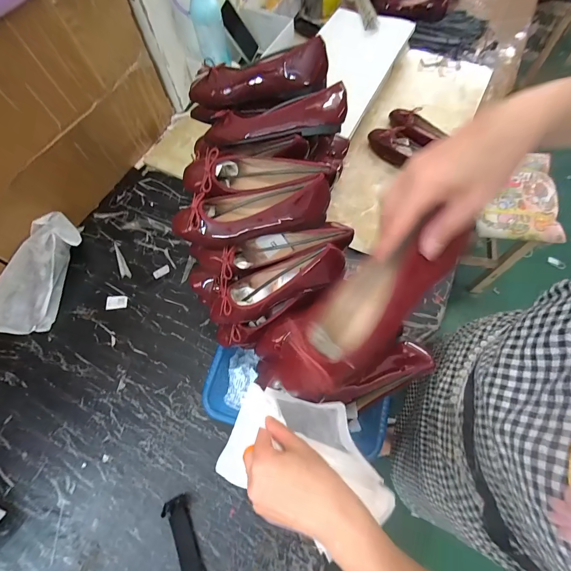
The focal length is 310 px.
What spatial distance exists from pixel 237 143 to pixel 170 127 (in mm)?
567

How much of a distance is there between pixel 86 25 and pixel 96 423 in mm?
827

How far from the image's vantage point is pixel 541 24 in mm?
1606

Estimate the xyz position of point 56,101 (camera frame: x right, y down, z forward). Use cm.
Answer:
(-49.3, -39.7, 66.4)

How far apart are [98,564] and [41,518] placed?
141 millimetres

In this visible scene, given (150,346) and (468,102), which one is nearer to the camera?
(150,346)

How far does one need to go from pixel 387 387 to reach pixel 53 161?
878mm

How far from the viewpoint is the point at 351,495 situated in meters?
0.28

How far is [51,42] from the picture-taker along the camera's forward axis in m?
0.61

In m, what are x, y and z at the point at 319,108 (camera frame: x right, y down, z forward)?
(0.056, -0.292, 0.507)

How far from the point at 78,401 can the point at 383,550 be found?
2.150 ft

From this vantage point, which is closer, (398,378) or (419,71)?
(398,378)

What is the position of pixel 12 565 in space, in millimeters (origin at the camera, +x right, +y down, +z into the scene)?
(-483, 497, 547)

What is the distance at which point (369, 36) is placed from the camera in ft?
3.41

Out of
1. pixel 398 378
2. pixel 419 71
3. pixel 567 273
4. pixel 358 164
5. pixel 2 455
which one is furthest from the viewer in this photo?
pixel 567 273

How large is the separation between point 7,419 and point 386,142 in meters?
1.10

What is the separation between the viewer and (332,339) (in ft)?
1.09

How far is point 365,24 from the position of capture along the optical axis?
98.6cm

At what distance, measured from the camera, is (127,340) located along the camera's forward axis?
2.323ft

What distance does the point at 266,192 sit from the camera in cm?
48.6

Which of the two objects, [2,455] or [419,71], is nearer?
[2,455]

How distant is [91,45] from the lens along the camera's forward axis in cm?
66.7

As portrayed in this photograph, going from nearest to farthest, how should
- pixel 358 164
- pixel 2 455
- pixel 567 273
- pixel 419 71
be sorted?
pixel 2 455
pixel 358 164
pixel 419 71
pixel 567 273
